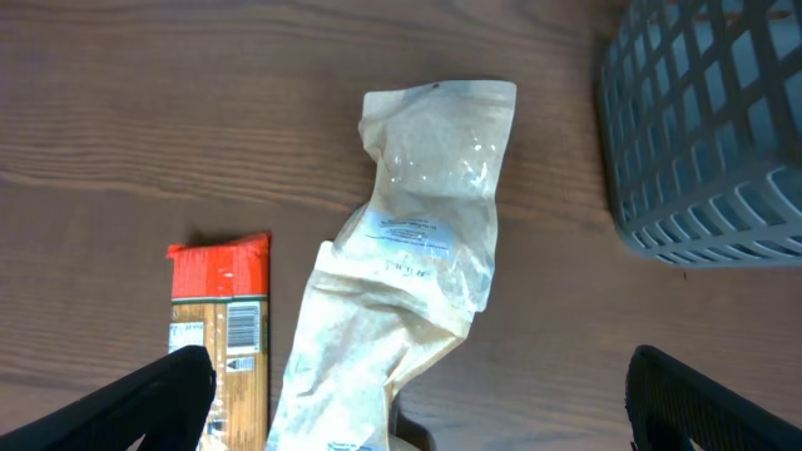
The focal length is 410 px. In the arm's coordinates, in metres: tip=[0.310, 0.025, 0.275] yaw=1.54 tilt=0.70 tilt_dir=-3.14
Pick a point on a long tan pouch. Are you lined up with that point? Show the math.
Long tan pouch: at (426, 238)
Where the gripper would land if lowered vertically: (411, 341)
Offset right in the picture ≈ 0.013 m
Offset up in the picture ≈ 0.081 m
Picture right, in the arm's axes = (cos(yaw), sin(yaw)) = (cos(1.54), sin(1.54)) = (0.031, 1.000)
Picture up, in the arm's axes = (-sin(yaw), cos(yaw)) = (-1.000, 0.031)
Move = offset right · picture right + offset up · picture up = 0.013 · (0.031, 1.000) + 0.081 · (-1.000, 0.031) = (-0.081, 0.016) m
Goal = tip + move = (0.310, 0.025) + (-0.081, 0.016) = (0.229, 0.041) m
Length of the move = √((-0.081)² + 0.016²) = 0.083 m
Lined up (within 0.02 m)? 0.083 ≥ 0.02, so no
